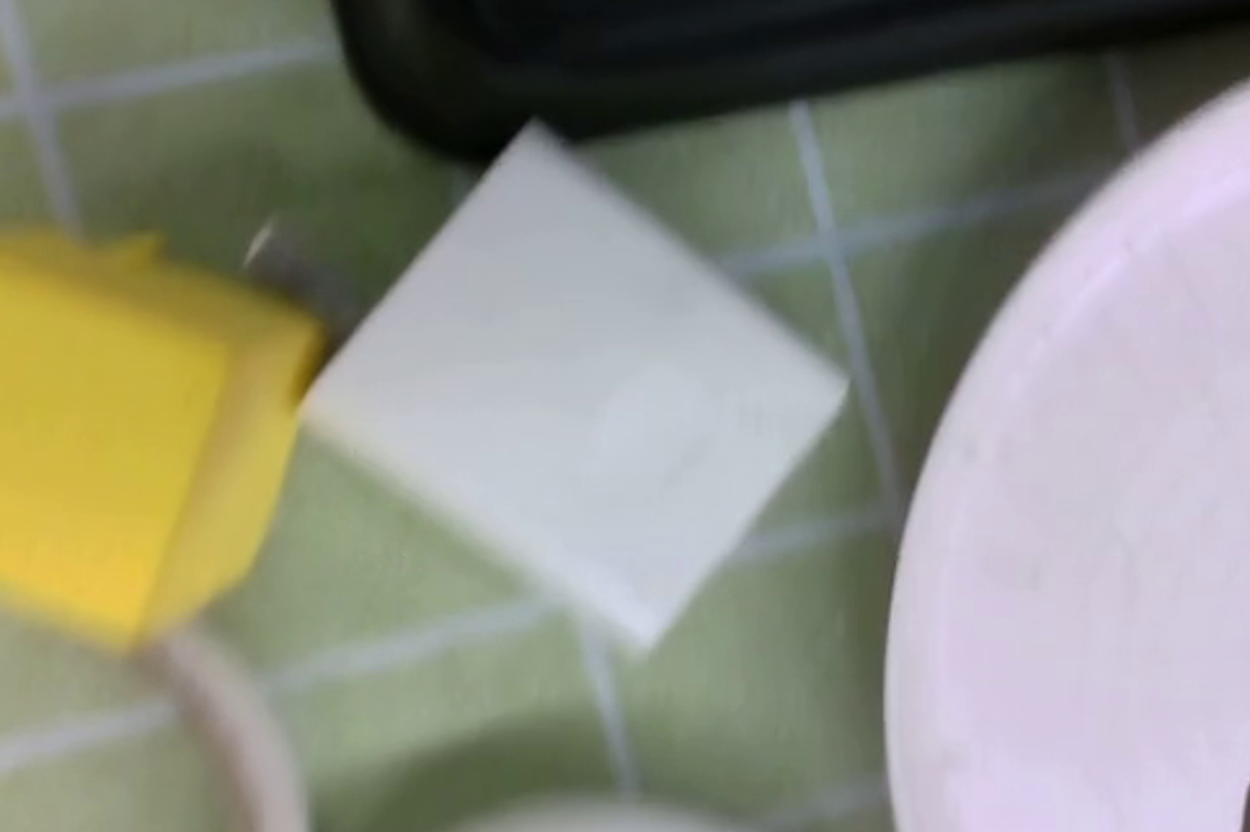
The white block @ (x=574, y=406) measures fifty-nine millimetres across.
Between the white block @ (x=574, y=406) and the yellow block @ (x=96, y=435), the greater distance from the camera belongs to the white block.
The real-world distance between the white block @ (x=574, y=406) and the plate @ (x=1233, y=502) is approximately one hundred eleven millimetres.
